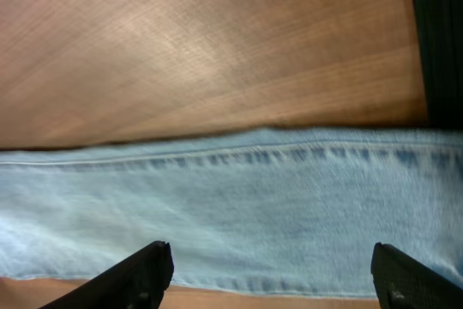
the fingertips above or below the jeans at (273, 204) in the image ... below
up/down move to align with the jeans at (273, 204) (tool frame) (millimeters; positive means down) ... 40
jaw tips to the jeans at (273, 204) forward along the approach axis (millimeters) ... 88
